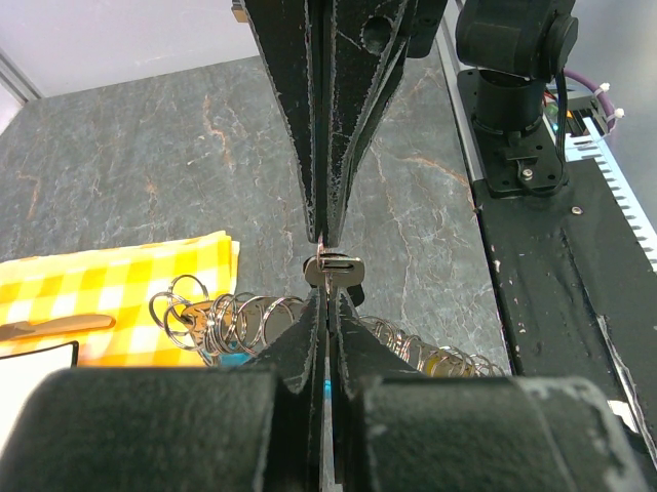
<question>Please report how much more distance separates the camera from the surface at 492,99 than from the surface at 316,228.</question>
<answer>0.228 m</answer>
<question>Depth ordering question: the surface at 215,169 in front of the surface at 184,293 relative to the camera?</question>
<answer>no</answer>
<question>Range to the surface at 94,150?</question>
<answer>0.565 m</answer>
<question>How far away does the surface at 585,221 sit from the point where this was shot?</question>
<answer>0.338 m</answer>
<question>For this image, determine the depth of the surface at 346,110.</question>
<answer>0.120 m</answer>
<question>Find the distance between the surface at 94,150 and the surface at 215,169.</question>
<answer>0.216 m</answer>
